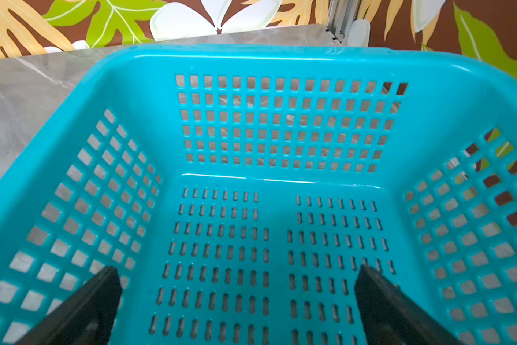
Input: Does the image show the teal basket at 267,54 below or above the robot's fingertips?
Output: above
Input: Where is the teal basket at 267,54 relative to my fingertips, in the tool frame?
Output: 1.9 cm right, 6.2 cm up, 11.0 cm forward
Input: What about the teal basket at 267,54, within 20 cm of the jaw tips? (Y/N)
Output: Y
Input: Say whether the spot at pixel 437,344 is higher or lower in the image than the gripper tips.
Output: lower
